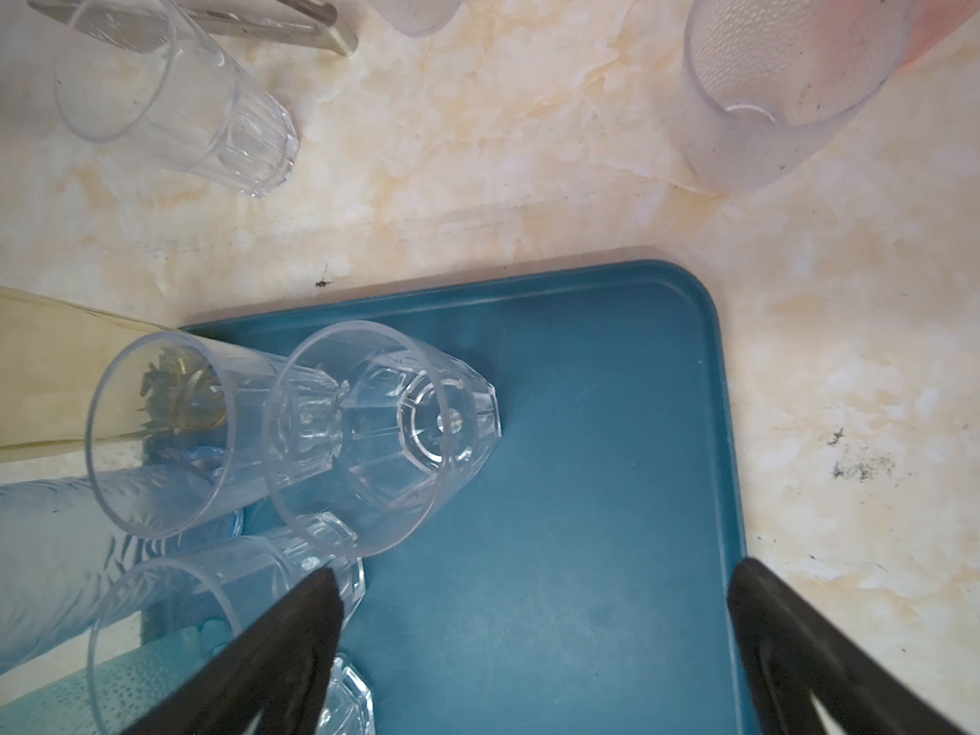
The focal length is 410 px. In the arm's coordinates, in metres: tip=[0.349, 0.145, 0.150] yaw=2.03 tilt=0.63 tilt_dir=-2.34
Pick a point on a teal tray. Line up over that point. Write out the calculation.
Teal tray: pixel (569, 446)
Spot straight below the gripper: (599, 487)
Error right in the image ≈ -0.017 m
Error up in the image ≈ 0.020 m
Image right, in the arm's axes = (cos(yaw), sin(yaw)) = (cos(2.03), sin(2.03)) = (-0.443, 0.896)
Image up, in the arm's axes = (-sin(yaw), cos(yaw)) = (-0.896, -0.443)
Move = error right × image right + error up × image up = -0.017 × (-0.443, 0.896) + 0.020 × (-0.896, -0.443) = (-0.010, -0.024) m
Target = tip + move = (0.349, 0.145) + (-0.010, -0.024) = (0.339, 0.121) m
Length of the move = √((-0.010)² + (-0.024)²) = 0.026 m
Lined up to begin with (within 0.02 m)? 0.026 ≥ 0.02, so no
